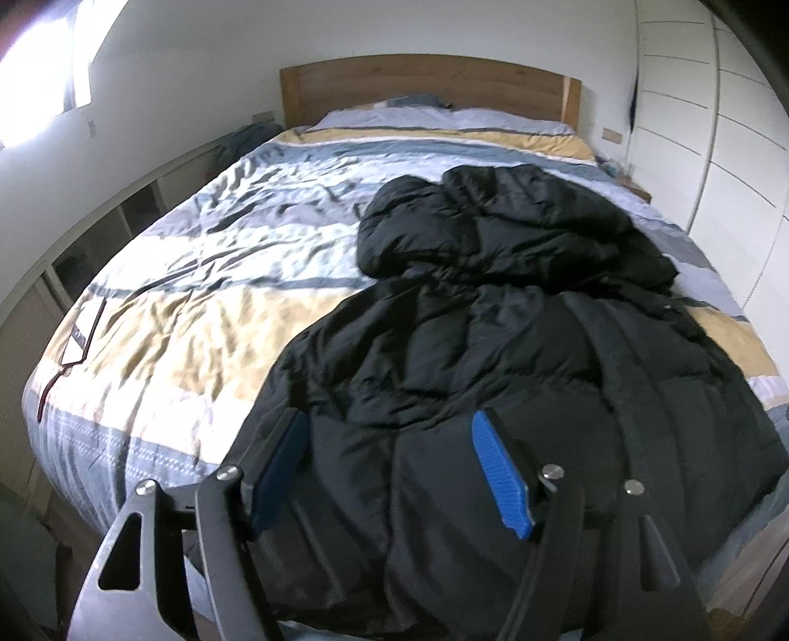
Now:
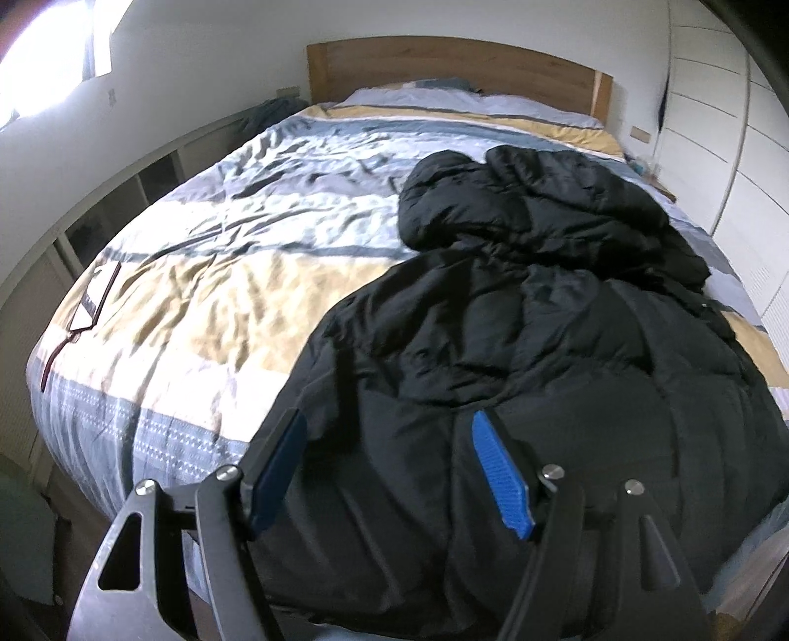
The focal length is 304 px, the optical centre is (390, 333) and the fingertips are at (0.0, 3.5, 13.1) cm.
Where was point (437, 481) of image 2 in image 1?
[377, 496]
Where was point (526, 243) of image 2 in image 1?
[474, 265]
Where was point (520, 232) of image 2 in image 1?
[468, 255]
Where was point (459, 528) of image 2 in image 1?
[398, 536]
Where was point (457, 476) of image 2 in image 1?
[396, 491]
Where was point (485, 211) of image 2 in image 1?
[434, 238]
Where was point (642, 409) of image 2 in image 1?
[585, 424]
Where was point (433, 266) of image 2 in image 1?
[380, 297]
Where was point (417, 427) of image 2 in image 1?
[361, 448]
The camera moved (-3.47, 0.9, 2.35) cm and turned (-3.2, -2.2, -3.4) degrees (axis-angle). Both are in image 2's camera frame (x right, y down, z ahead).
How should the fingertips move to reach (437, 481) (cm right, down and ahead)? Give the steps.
Match in image 1: (377, 496)
Lens distortion: too large to triangulate
Estimated depth ≈ 16.1 cm
Right of the camera ≈ 2.7 cm
Down from the camera ≈ 8.7 cm
From the fingertips = (right, down, depth) - fingertips = (2.7, 8.7, 16.1) - (0.0, 3.5, 13.1) = (2.7, 5.2, 3.0) cm
Between the fingers? no
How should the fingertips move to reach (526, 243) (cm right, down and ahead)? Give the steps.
Match in image 1: (474, 265)
Lens distortion: too large to triangulate
Estimated depth ≈ 29.9 cm
Right of the camera ≈ 14.8 cm
Down from the camera ≈ -9.9 cm
From the fingertips = (right, down, depth) - fingertips = (14.8, -9.9, 29.9) - (0.0, 3.5, 13.1) = (14.8, -13.4, 16.8) cm
Between the fingers? no
